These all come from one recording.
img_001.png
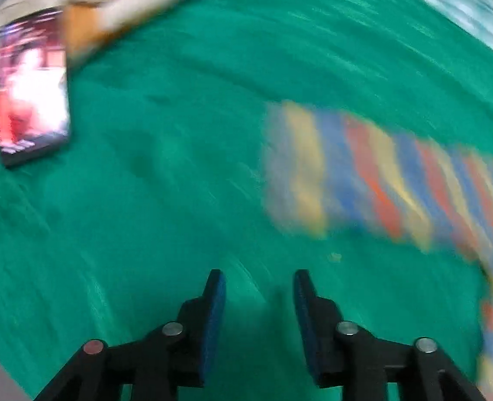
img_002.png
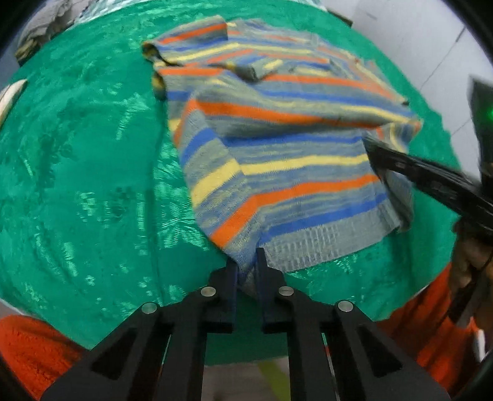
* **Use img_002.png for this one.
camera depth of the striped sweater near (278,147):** 14.9cm
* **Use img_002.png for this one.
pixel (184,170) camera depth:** 12.3cm
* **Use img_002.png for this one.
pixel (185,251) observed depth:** 12.0cm
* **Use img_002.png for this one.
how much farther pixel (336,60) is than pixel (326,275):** 12.8cm
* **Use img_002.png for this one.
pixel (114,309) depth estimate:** 9.8cm
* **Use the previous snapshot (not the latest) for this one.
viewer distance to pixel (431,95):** 26.9cm
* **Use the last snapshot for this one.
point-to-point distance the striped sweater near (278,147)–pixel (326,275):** 10.6cm
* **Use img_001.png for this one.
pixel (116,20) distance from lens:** 21.6cm
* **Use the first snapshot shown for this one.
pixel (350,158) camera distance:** 19.7cm
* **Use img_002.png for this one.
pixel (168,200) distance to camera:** 12.8cm
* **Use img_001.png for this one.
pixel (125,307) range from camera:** 14.1cm
